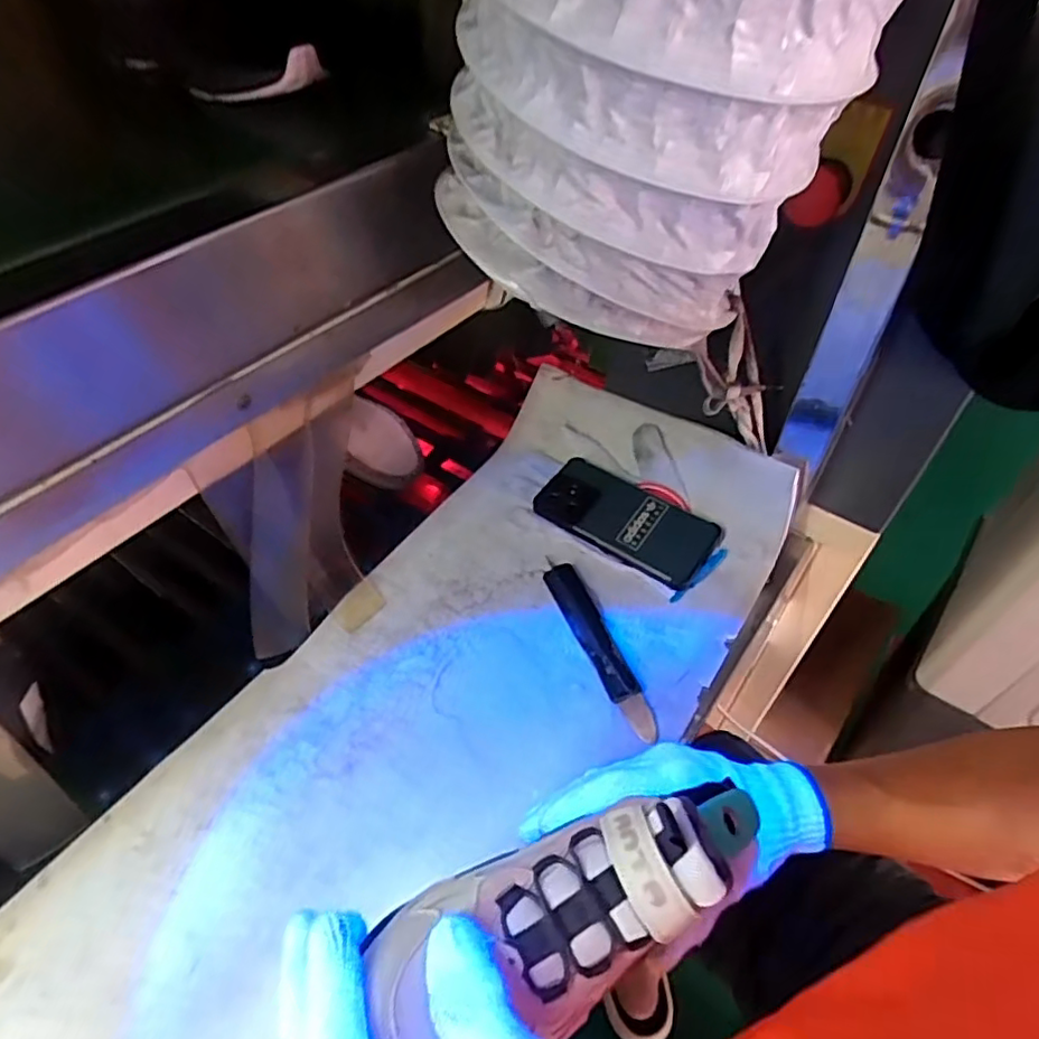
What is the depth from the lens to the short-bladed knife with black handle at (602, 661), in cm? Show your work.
Opposite edges: (554, 564), (654, 743)
Real span across the view ~ 16.9 cm
Span in the image = sqrt((654 - 554)**2 + (743 - 564)**2) = 205 px
Focal length ~ 670 px
Distance = focal length * real span / span in the image = 670 * 16.9 / 205 = 55.2 cm
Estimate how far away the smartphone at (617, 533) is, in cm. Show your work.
Opposite edges: (547, 482), (706, 565)
Real span across the view ~ 16.8 cm
Span in the image = sqrt((706 - 547)**2 + (565 - 482)**2) = 179 px
Distance = focal length * real span / span in the image = 670 * 16.8 / 179 = 62.9 cm
